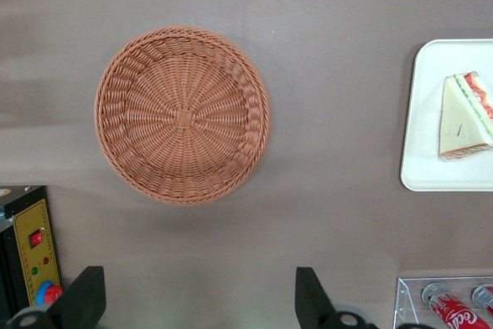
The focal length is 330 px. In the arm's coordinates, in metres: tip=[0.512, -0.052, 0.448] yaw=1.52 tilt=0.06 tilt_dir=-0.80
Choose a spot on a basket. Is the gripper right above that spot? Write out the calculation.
Basket: at (183, 107)
Where the gripper would land: (229, 146)
Offset right in the picture ≈ -0.080 m
Offset up in the picture ≈ 0.070 m
Picture right, in the arm's axes = (cos(yaw), sin(yaw)) = (cos(1.52), sin(1.52)) = (0.051, 0.999)
Picture up, in the arm's axes = (-sin(yaw), cos(yaw)) = (-0.999, 0.051)
Move = offset right * picture right + offset up * picture up = -0.080 * (0.051, 0.999) + 0.070 * (-0.999, 0.051) = (-0.074, -0.076) m
Target = tip + move = (0.512, -0.052) + (-0.074, -0.076) = (0.438, -0.128) m
Length of the move = sqrt((-0.074)^2 + (-0.076)^2) = 0.106 m
Lined up (within 0.02 m)? 0.106 >= 0.02, so no
